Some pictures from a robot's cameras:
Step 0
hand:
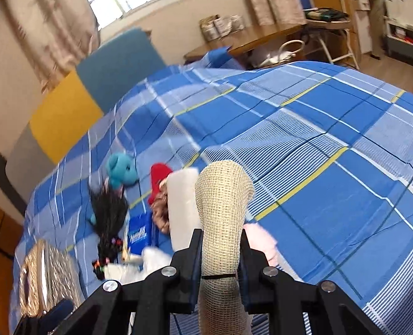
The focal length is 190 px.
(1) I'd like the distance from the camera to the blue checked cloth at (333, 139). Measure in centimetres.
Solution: 23.4
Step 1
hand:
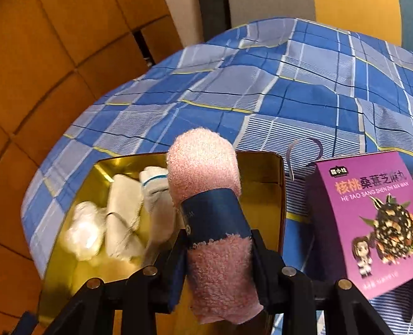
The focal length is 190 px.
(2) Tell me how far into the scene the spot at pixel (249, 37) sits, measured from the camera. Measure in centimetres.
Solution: 51.7
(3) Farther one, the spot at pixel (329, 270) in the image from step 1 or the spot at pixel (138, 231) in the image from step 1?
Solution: spot at pixel (138, 231) in the image from step 1
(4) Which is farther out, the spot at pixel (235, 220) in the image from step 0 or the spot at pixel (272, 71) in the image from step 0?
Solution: spot at pixel (272, 71) in the image from step 0
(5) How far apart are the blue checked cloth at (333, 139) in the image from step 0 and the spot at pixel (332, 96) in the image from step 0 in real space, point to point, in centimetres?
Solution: 13.2
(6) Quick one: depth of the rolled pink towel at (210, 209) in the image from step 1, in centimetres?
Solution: 10.4
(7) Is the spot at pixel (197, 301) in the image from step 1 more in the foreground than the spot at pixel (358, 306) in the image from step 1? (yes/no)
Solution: No
